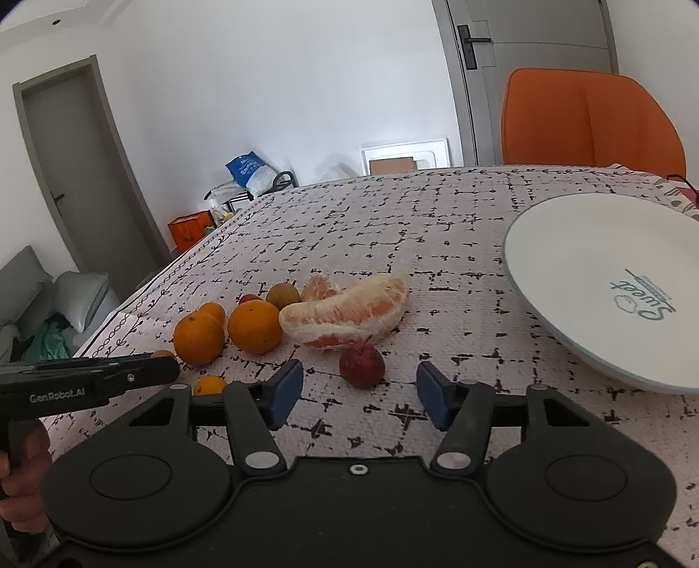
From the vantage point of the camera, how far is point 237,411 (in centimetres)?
7.5

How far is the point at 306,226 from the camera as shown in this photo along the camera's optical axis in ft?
1.26

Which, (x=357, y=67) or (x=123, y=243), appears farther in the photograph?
(x=123, y=243)

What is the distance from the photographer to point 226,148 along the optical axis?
1908mm

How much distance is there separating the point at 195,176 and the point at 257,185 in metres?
0.76

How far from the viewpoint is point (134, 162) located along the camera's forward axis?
6.580 feet

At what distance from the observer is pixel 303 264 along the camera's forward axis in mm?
300

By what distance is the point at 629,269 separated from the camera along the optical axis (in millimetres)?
183

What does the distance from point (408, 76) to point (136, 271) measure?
239.9 centimetres

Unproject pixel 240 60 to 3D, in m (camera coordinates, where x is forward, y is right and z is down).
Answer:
(1.496, -0.704, -1.357)

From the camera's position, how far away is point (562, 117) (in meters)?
0.52

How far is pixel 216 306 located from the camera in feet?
0.83

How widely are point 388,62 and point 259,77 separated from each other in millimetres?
764

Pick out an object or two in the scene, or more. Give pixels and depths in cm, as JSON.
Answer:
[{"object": "smooth white plate", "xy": [581, 262], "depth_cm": 19.9}]

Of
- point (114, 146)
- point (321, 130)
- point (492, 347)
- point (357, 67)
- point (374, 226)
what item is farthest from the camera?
point (114, 146)

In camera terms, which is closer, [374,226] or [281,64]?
[374,226]

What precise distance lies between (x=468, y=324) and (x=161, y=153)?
2.70 meters

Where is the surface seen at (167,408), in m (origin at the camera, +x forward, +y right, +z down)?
(0.075, -0.053, 0.033)
